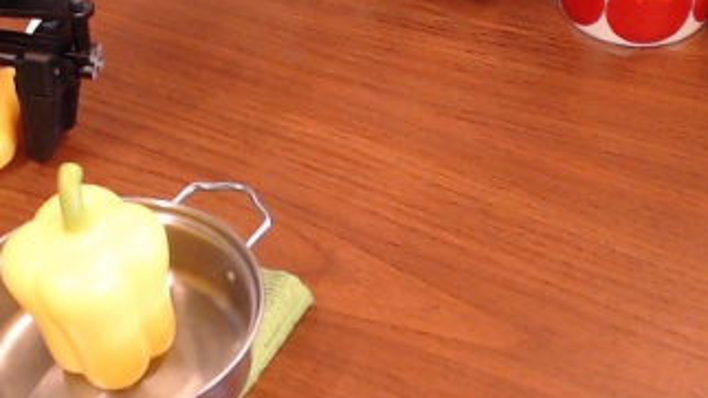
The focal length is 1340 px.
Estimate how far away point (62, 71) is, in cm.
49.8
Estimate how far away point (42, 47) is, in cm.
48.9
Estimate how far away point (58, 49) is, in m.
0.492
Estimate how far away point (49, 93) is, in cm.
49.5
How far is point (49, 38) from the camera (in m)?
0.489
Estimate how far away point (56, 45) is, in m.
0.490
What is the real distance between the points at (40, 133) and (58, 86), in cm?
2.2
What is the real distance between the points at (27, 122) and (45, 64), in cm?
3.0
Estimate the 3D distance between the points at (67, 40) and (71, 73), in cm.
1.2
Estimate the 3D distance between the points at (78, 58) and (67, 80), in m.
0.016
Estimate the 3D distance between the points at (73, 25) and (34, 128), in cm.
4.6
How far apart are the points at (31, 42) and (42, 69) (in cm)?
1.2
